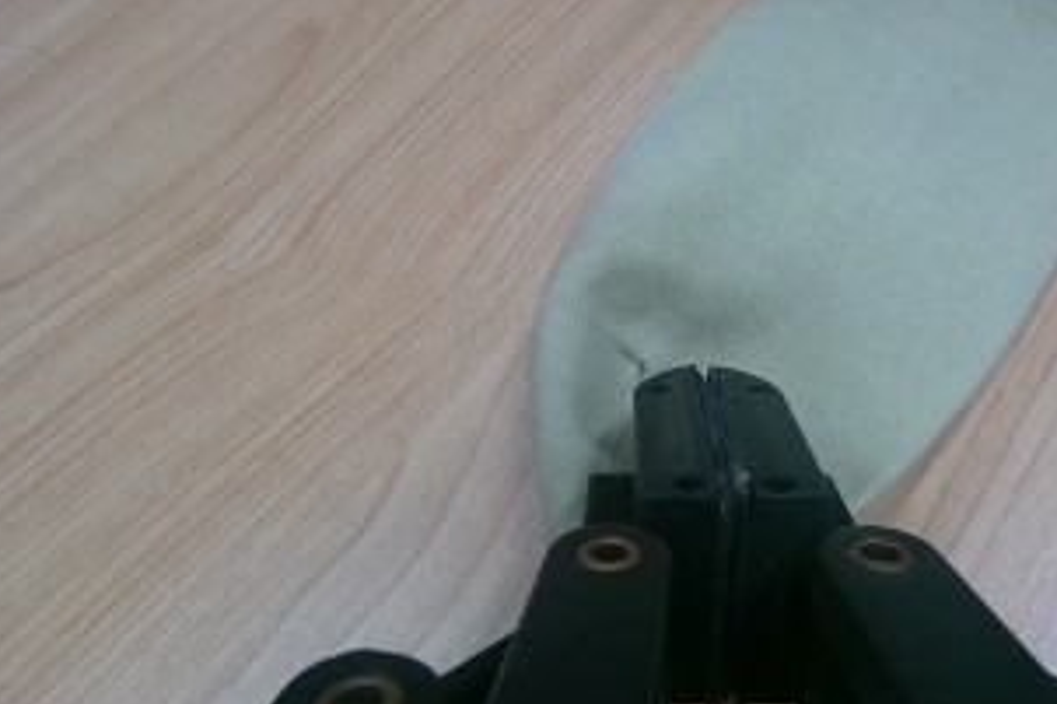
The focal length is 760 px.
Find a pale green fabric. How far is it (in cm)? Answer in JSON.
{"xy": [859, 173], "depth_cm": 12.3}
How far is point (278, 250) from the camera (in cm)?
14.2
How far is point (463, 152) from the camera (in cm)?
15.0
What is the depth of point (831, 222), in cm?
11.6
